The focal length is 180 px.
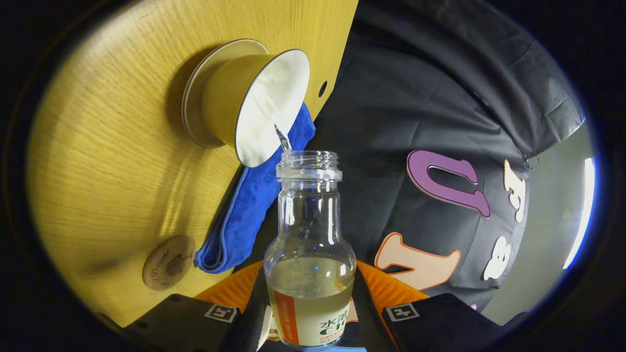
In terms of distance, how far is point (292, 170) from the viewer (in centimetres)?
10.1

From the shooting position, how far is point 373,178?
20.53 inches

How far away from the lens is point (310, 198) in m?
0.100

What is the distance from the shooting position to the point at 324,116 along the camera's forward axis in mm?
618

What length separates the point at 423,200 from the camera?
0.485 metres

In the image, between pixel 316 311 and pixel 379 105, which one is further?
pixel 379 105

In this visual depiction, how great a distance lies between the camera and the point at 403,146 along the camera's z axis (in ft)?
1.835

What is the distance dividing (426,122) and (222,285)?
2.356 feet

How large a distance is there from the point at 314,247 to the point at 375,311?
59 millimetres

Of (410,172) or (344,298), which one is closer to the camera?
(344,298)

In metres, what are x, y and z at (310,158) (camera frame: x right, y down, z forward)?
(-0.001, -0.011, 0.102)

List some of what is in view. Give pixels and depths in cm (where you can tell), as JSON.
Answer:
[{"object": "blue cloth", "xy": [253, 202]}, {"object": "round coaster", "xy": [169, 262]}, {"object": "bottle", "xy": [310, 244], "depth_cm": 9.9}, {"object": "teacup", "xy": [256, 105]}]

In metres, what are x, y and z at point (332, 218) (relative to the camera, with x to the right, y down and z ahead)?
(0.012, 0.029, 0.104)

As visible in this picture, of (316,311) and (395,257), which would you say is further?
(395,257)

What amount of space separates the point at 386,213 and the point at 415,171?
187mm

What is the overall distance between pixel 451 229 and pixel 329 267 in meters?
0.604

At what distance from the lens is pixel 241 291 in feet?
0.253

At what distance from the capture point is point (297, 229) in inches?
4.00
